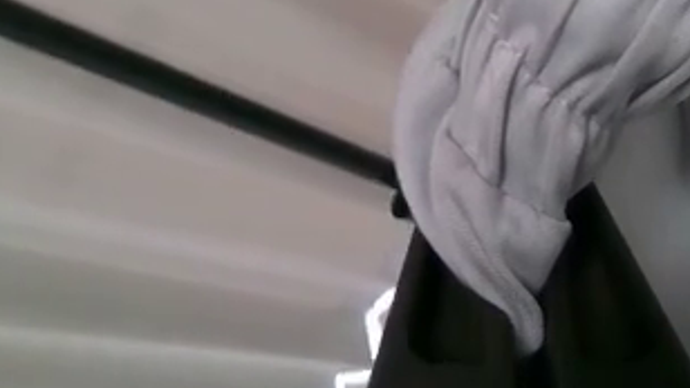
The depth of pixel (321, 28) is 4 feet.
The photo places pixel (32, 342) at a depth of 4 feet.
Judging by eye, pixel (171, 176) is 4 feet from the camera.
